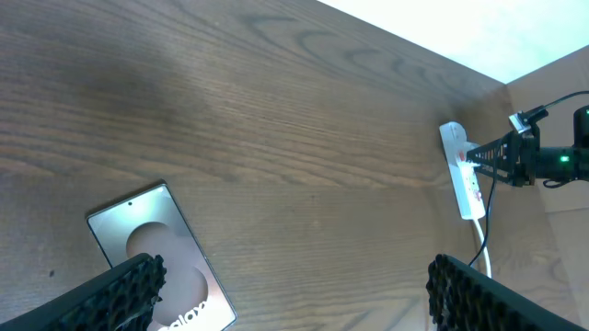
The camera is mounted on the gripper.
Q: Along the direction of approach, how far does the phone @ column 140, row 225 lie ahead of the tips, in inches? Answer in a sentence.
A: The phone @ column 140, row 225 lies ahead of the gripper tips, along the gripper axis, by 6.4 in.
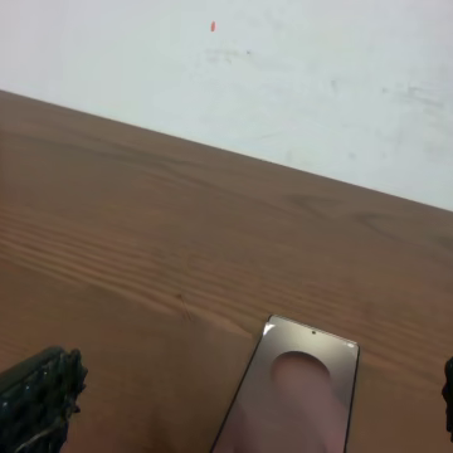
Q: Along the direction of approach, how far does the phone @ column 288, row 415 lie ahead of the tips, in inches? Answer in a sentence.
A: The phone @ column 288, row 415 lies ahead of the gripper tips, along the gripper axis, by 4.6 in.
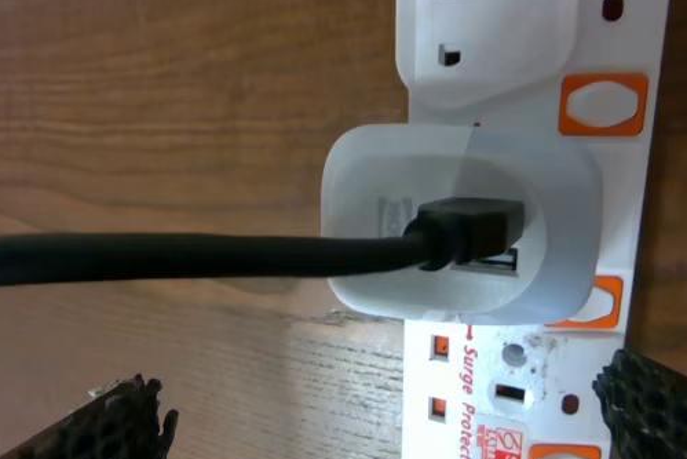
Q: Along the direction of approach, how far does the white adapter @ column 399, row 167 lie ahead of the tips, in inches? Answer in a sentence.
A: The white adapter @ column 399, row 167 lies ahead of the gripper tips, along the gripper axis, by 1.1 in.
